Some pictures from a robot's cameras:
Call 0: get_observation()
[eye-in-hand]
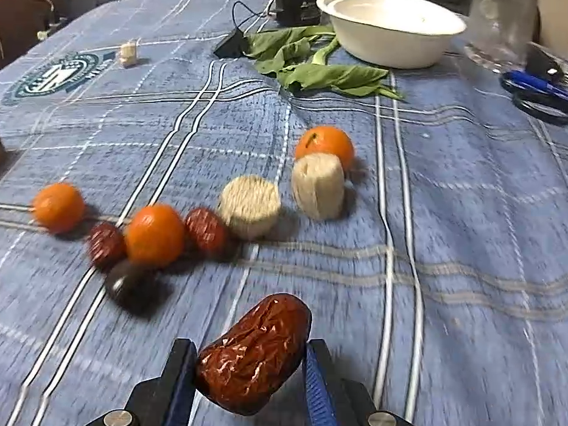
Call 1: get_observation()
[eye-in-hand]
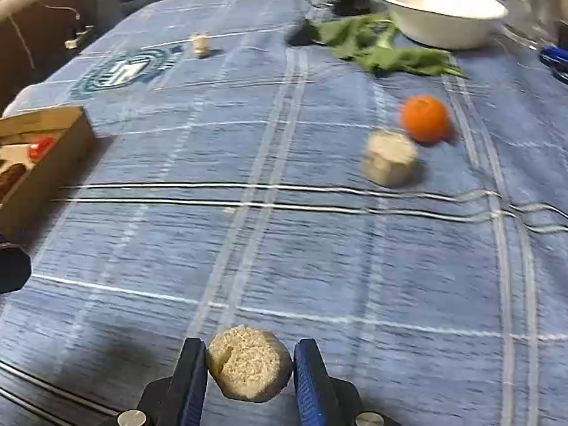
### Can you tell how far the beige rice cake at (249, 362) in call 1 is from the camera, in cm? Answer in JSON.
{"result_cm": 11.3}

